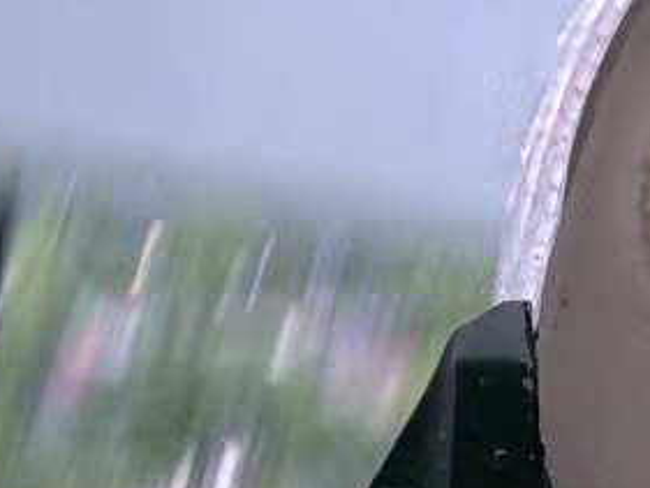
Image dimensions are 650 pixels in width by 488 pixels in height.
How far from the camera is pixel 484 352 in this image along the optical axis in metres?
0.071

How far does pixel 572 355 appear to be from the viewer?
0.063 m

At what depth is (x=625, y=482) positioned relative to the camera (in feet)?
0.198

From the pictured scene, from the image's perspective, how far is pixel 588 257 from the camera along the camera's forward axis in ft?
0.203

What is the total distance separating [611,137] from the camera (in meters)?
0.062

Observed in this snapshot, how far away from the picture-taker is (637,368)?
2.35 inches
